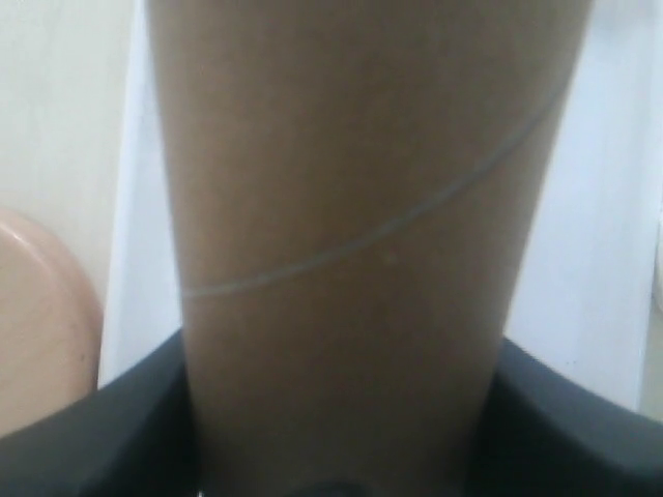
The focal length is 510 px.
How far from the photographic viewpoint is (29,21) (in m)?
0.214

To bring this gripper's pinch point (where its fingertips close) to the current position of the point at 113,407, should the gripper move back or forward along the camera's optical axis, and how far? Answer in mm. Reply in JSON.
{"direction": "back", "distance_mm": 44}

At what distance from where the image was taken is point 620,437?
67 mm

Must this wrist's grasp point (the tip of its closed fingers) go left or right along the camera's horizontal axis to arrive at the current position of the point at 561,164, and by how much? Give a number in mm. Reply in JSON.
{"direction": "right", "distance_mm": 83}

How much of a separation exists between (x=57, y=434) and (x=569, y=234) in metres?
0.173

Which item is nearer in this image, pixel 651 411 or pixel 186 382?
pixel 186 382

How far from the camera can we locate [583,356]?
18.7 centimetres

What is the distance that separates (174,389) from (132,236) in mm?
132

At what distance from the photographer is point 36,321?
0.195 meters

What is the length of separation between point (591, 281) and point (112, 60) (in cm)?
20.4

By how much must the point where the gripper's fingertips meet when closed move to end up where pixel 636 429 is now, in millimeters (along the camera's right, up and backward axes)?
(40, 4, 50)

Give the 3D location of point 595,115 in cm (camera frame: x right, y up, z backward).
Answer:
(9.5, 4.0, -18.5)

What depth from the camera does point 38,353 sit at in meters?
0.195

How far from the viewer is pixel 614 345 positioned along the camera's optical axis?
0.186 m

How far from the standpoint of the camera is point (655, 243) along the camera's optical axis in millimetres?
182

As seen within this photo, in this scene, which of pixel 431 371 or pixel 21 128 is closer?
pixel 431 371

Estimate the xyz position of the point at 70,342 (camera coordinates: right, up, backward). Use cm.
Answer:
(-9.8, -4.4, -19.6)

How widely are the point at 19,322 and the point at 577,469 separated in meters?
0.199

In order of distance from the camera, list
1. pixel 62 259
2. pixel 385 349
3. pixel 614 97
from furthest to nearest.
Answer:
pixel 62 259, pixel 614 97, pixel 385 349

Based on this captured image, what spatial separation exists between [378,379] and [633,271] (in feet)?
0.490

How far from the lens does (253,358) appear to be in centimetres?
7.5

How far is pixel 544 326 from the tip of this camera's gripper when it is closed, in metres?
0.104

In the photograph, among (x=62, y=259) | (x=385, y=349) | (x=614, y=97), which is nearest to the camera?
(x=385, y=349)

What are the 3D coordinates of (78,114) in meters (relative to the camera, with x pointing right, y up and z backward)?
(-0.103, 0.046, -0.211)

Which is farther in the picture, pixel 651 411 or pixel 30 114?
pixel 30 114

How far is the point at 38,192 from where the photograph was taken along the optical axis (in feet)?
0.701

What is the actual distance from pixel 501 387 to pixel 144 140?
0.556ft
